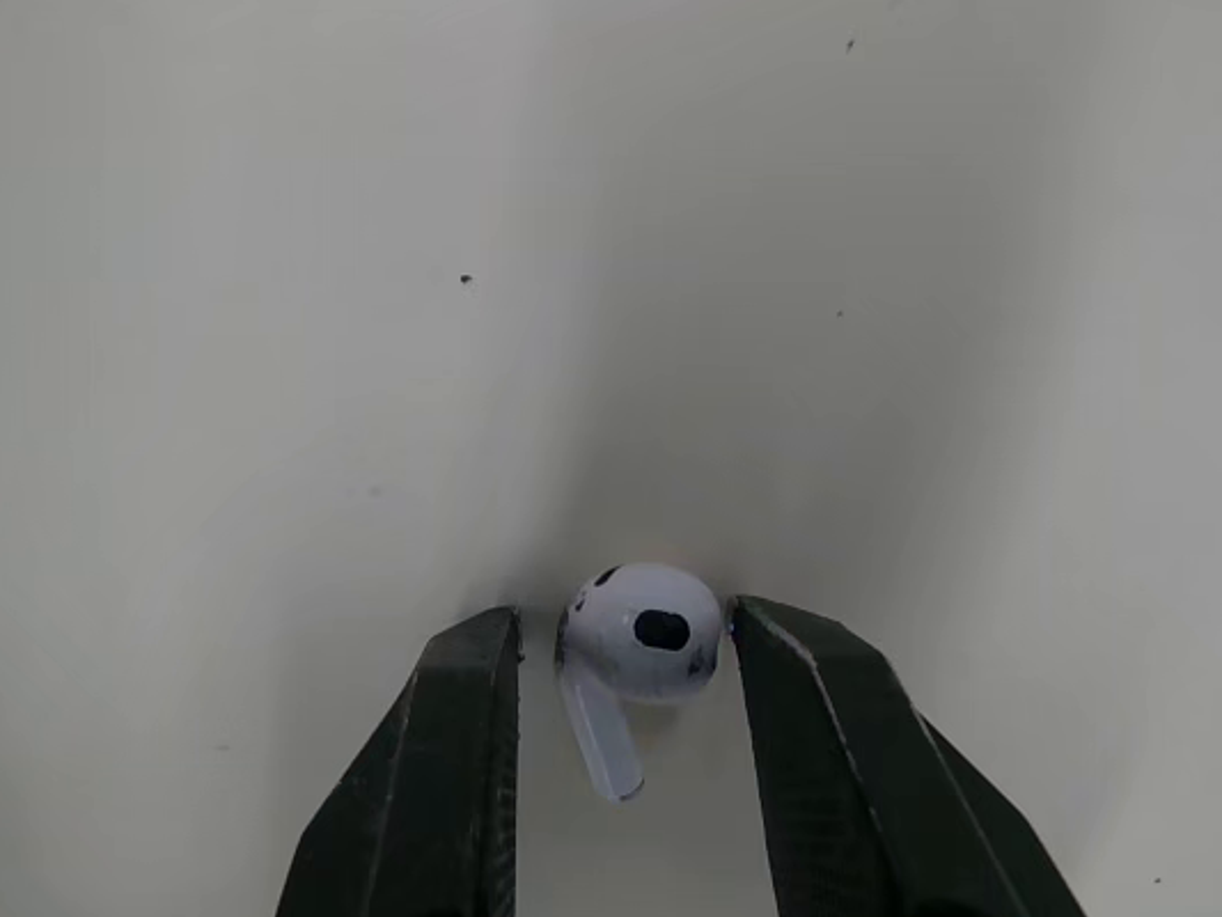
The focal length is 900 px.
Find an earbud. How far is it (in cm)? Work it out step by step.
Location: (640, 629)
Endpoints: (577, 739), (682, 572)
Apparent size = √((682 - 577)² + (739 - 572)²) = 197 px
True size ≈ 2.2 cm
Depth = focal length × true size / apparent size = 900 × 2.2 / 197 = 10.1 cm
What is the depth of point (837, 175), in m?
0.085
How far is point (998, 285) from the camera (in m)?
0.089
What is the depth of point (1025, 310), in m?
0.090
